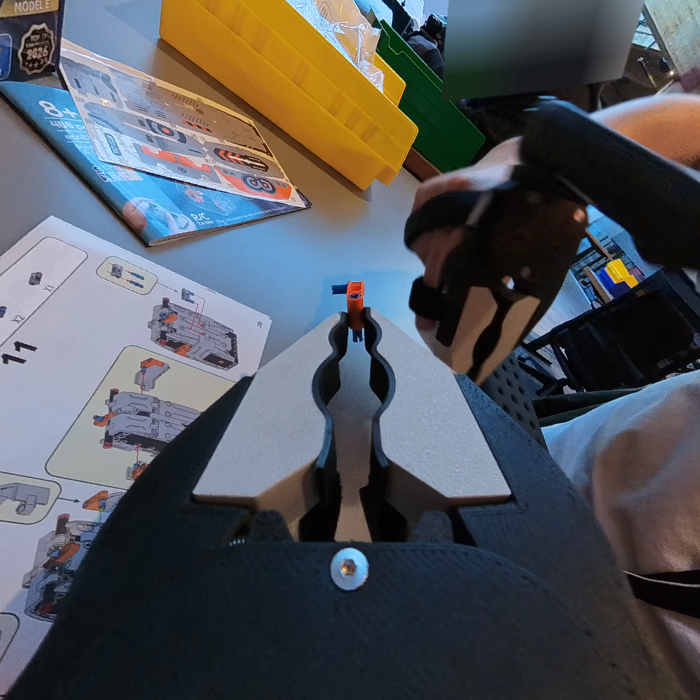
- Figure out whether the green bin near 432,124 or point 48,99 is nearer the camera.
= point 48,99
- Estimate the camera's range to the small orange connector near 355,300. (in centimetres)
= 14.1
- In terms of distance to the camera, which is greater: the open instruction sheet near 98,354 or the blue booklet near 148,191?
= blue booklet
